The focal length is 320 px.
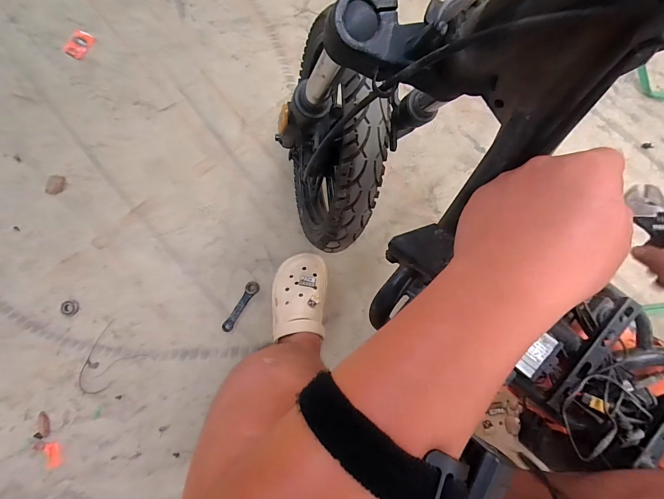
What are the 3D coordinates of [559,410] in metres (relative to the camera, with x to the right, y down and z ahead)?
(0.312, 0.222, 0.437)

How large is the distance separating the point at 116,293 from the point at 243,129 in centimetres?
47.1

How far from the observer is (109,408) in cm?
67.6

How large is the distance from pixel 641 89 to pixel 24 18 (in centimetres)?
152.3

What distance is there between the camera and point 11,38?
2.500 ft

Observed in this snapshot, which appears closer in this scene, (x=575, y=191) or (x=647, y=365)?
(x=575, y=191)

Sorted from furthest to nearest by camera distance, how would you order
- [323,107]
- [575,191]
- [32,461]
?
1. [32,461]
2. [323,107]
3. [575,191]

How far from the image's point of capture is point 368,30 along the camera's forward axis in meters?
0.218

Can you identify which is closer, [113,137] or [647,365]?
[647,365]

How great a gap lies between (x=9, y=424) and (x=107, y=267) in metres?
0.358

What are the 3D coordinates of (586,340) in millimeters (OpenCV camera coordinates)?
(379, 135, 474)

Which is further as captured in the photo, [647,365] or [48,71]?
[48,71]

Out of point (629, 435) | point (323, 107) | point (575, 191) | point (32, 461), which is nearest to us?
point (575, 191)

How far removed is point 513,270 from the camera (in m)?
0.163

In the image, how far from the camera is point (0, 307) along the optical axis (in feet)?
2.354

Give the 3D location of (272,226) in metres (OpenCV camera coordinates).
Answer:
(-0.140, -0.053, 0.745)

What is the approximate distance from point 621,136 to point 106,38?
1.284 m

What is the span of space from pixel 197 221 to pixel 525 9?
722 mm

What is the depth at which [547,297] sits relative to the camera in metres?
0.159

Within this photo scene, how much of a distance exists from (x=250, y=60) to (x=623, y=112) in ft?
3.046

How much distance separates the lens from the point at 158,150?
758 millimetres

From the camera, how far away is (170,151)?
74.8 cm

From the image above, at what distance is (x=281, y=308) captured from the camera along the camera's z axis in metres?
0.664
